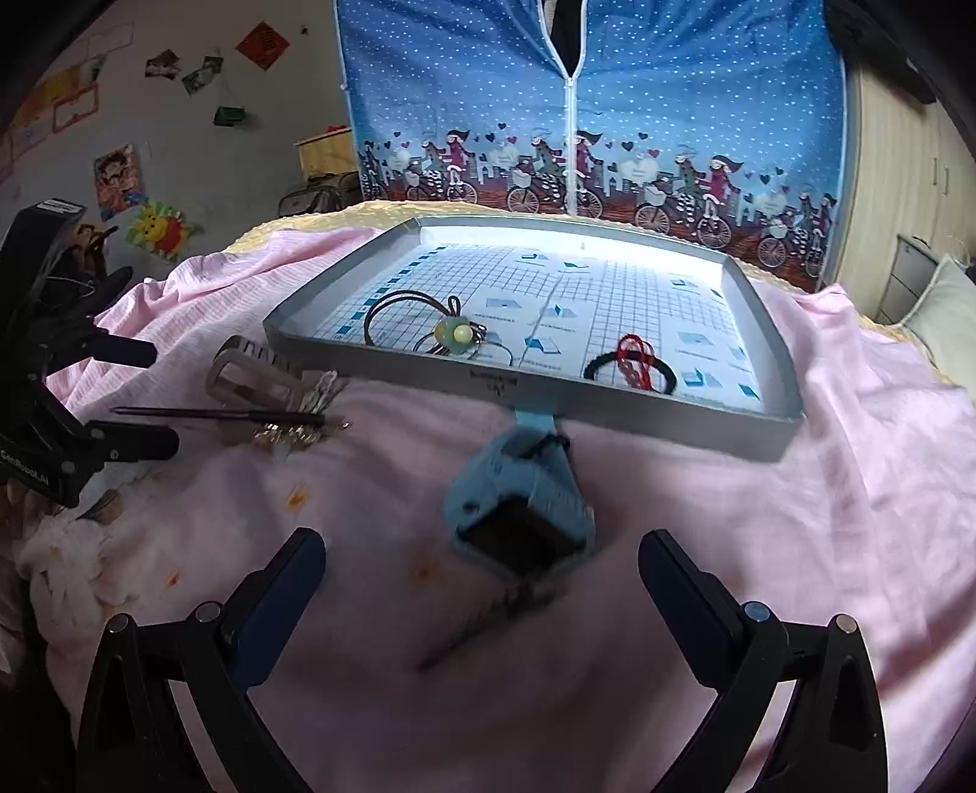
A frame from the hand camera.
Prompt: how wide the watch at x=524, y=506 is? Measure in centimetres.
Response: 5.1 cm

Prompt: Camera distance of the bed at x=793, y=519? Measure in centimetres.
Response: 12.8 cm

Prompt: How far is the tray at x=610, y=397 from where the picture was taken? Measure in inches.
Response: 6.5 in

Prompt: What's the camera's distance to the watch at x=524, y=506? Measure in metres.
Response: 0.115 m

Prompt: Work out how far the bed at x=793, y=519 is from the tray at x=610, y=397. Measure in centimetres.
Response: 11.2 cm

